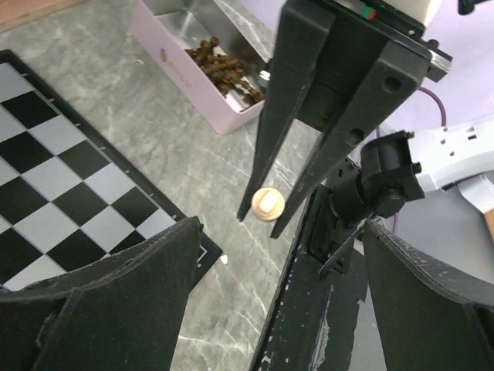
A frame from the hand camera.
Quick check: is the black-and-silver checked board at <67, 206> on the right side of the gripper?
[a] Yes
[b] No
[b]
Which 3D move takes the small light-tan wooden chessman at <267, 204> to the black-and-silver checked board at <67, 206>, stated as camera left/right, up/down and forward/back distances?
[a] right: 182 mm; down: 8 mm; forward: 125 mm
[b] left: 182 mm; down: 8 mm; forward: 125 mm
[b]
